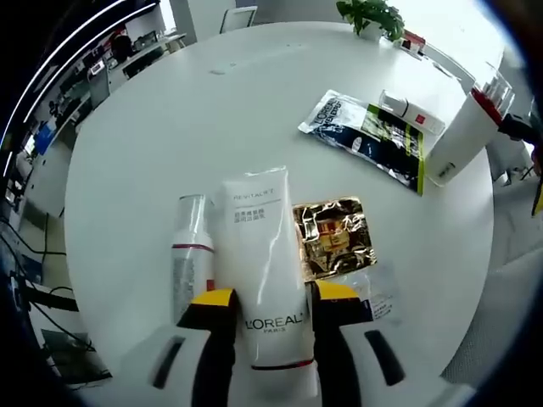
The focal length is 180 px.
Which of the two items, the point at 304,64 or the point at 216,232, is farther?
the point at 304,64

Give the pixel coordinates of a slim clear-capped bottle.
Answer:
(191,250)

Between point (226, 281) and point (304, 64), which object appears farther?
point (304, 64)

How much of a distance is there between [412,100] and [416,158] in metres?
0.195

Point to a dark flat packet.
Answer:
(366, 136)

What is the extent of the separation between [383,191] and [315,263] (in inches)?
3.84

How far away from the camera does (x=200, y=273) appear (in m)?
0.104

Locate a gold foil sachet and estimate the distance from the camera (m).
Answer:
[333, 237], 0.135 m

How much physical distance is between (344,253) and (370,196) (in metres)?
0.061

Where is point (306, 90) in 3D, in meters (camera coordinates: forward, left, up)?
(0.229, -0.048, 0.171)

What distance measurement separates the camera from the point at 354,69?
11.04 inches

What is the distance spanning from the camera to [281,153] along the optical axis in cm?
17.5

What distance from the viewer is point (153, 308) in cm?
11.3

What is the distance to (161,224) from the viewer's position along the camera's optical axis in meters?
0.148

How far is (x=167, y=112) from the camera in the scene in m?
0.233

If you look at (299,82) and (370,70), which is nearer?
(299,82)

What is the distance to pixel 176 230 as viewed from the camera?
0.118 metres

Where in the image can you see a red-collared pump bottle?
[462,136]

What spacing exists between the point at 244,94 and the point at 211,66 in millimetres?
204

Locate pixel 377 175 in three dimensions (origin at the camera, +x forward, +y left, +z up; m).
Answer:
(0.160, -0.104, 0.029)

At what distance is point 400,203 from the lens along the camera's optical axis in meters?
0.146
